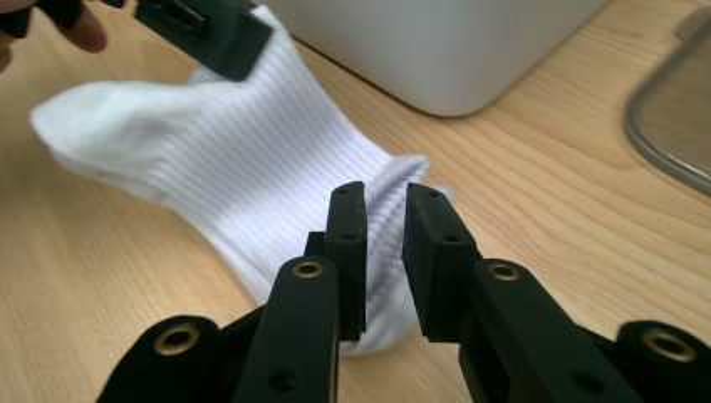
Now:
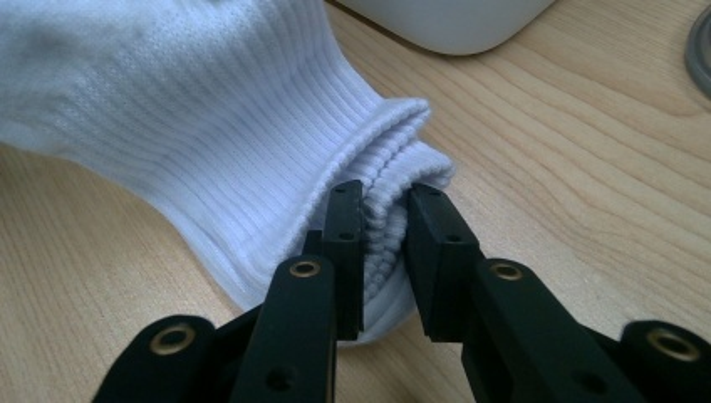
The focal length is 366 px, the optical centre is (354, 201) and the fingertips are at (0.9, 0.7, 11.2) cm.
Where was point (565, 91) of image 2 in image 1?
[533, 147]
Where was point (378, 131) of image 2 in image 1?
[388, 182]
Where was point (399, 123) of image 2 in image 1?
[404, 172]
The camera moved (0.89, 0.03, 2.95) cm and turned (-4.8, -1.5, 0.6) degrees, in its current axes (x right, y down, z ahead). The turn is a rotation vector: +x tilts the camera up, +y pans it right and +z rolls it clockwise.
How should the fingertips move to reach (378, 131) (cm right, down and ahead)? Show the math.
Match in image 1: (388, 182)
Lens distortion: small
Without the rotation = (388, 182) rotated by (4.8, 1.5, -0.6) degrees = (398, 151)
Disparity in x = 398 − 378 = 20 px
Pixels from centre = 398 − 354 = 44 px
Depth = (focal length × move right − pixels from centre × move ahead) / disparity = (366 × 0.89 − 44 × 2.95) / 20 = (325.74 − 129.8) / 20 = 195.94 / 20 = 9.8 cm
Right of the camera = (x − centre x) × depth / focal length = (378 − 354) × 9.8 / 366 = 0.6 cm
Down from the camera = (y − centre y) × depth / focal length = (131 − 201) × 9.8 / 366 = -1.9 cm
From the fingertips = (right, down, depth) − fingertips = (0.6, -1.9, 9.8) − (0.9, 0.7, 11.2) = (-0.3, -2.6, -1.4) cm
Is that point where the fingertips would close? no
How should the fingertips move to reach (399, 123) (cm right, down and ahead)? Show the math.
Match in image 1: (404, 172)
Lens distortion: small
Without the rotation = (404, 172) rotated by (4.8, 1.5, -0.6) degrees = (414, 140)
Disparity in y = 140 − 123 = 17 px
Pixels from centre = 140 − 201 = -61 px
Depth = (focal length × move down − pixels from centre × move ahead) / disparity = (366 × 0.03 − (-61) × 2.95) / 17 = (10.98 − (-179.95)) / 17 = 190.93 / 17 = 11.2 cm
Right of the camera = (x − centre x) × depth / focal length = (399 − 354) × 11.2 / 366 = 1.4 cm
Down from the camera = (y − centre y) × depth / focal length = (123 − 201) × 11.2 / 366 = -2.4 cm
From the fingertips = (right, down, depth) − fingertips = (1.4, -2.4, 11.2) − (0.9, 0.7, 11.2) = (0.5, -3.1, 0.0) cm
Is that point where the fingertips would close? no
